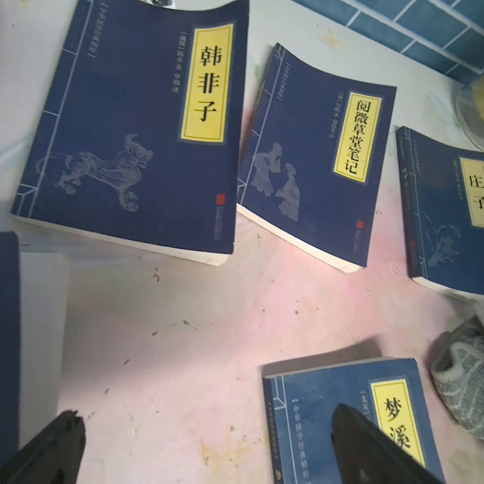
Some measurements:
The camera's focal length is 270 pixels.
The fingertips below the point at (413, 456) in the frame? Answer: No.
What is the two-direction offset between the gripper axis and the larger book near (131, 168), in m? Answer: 0.049 metres to the left / 0.057 metres up.
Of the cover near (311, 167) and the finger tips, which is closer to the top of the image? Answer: The cover near (311, 167).
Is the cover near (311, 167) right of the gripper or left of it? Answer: Right.
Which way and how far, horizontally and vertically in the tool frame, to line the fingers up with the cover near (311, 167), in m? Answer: 0.092 metres to the right / 0.047 metres up.
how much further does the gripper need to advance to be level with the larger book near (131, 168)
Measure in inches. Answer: Roughly 4.7 inches.
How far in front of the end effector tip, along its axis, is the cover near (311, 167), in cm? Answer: Roughly 18.6 centimetres.
